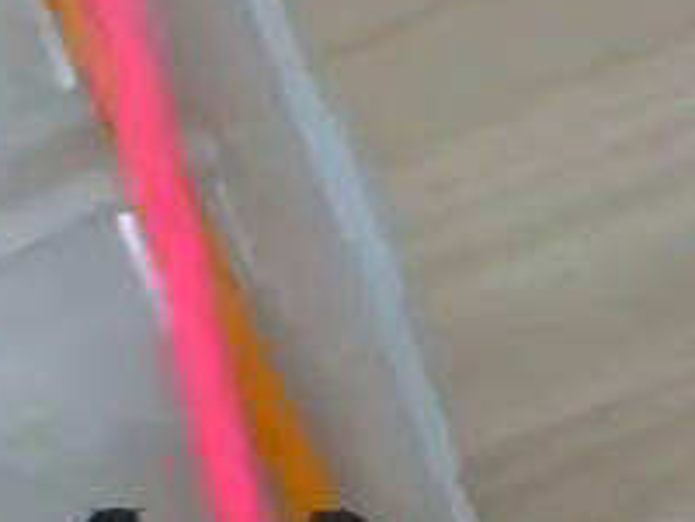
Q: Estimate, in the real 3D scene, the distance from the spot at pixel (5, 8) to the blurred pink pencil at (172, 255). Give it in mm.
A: 49 millimeters
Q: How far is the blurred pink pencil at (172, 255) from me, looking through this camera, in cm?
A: 18.0 centimeters
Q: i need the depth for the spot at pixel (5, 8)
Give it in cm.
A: 18.2 centimeters
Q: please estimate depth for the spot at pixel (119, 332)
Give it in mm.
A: 179 millimeters
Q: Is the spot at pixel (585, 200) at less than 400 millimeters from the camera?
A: Yep
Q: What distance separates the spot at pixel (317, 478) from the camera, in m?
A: 0.179 meters
